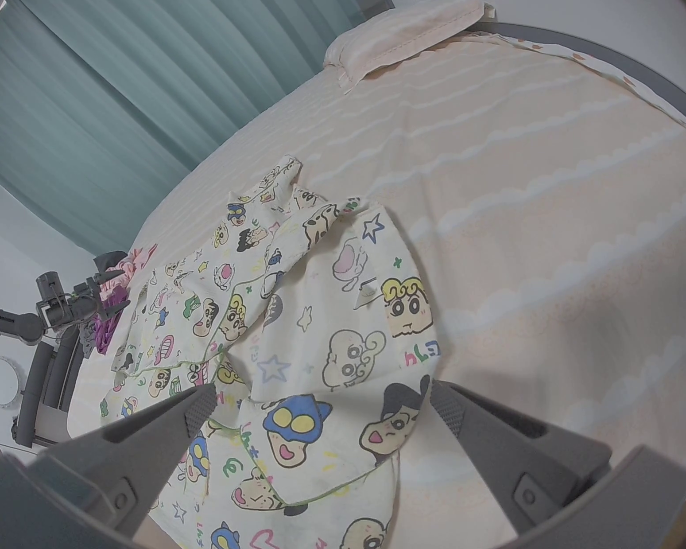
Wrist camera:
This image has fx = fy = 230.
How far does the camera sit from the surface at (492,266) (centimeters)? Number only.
13.9
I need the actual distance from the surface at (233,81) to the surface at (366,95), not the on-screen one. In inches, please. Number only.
47.4
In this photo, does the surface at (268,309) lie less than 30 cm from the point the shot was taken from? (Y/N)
Y
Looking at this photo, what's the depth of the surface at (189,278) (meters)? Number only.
0.324
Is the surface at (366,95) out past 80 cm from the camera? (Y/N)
N
